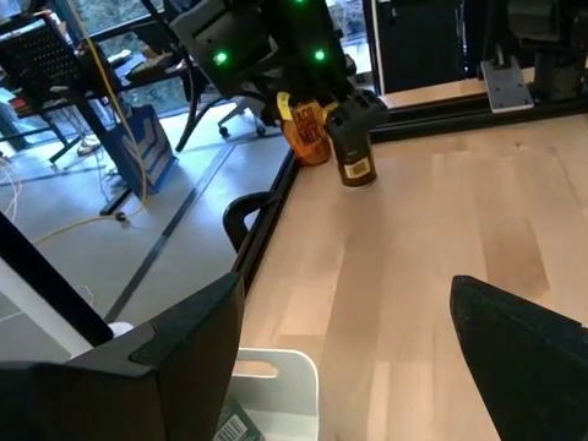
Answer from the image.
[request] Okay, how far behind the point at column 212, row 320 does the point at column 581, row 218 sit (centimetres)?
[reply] 29.4cm.
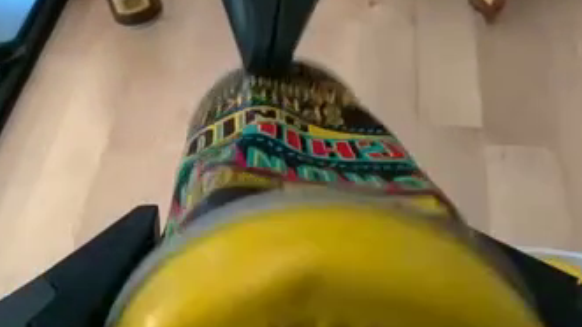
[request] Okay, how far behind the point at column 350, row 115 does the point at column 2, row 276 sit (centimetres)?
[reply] 27.5cm.
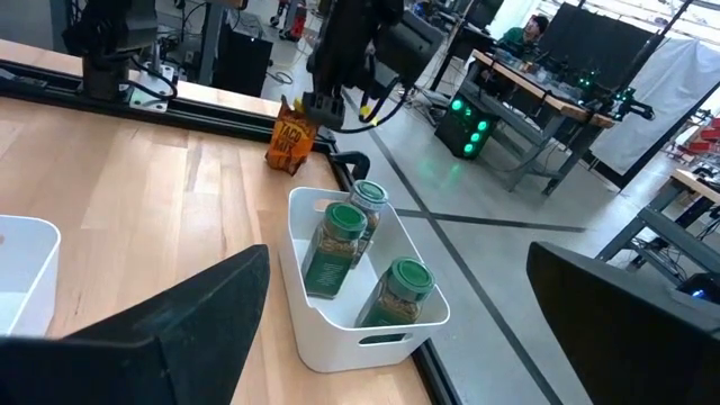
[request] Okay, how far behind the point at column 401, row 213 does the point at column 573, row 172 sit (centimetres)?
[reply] 203.7cm.
